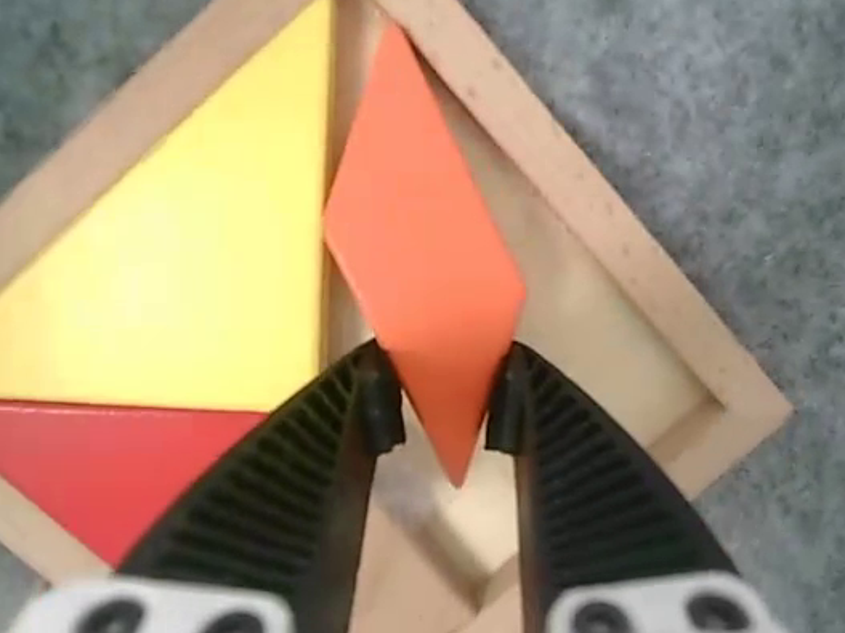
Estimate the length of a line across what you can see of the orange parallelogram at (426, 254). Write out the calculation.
Physical size ≈ 2.5 cm
Edges: (353, 289), (495, 221)
Size in the image = √((495 − 353)² + (289 − 221)²) = 157 px
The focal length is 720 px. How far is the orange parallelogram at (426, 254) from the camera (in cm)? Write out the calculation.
Distance = focal length × physical size ÷ size in the image = 720 × 2.5 ÷ 157 = 11.5 cm
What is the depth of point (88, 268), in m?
0.118
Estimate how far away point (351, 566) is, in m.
0.098
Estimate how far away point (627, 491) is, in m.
0.092
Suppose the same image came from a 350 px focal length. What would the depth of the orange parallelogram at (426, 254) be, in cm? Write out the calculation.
Distance = focal length × physical size ÷ size in the image = 350 × 2.5 ÷ 157 = 5.6 cm
